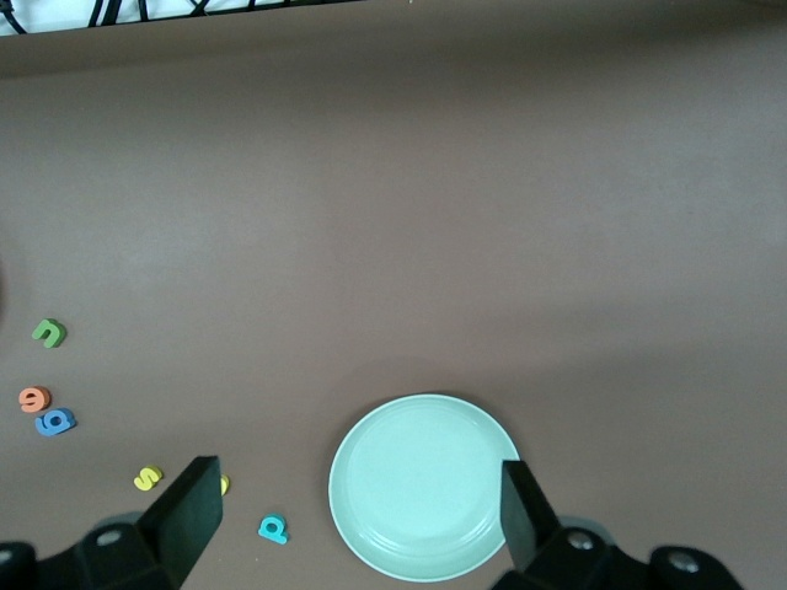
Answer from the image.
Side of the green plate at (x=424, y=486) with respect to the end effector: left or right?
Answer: right
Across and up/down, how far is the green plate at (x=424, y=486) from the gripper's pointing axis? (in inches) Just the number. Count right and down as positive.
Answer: [2, 7]
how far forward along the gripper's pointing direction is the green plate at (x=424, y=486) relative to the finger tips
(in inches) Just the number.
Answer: 13
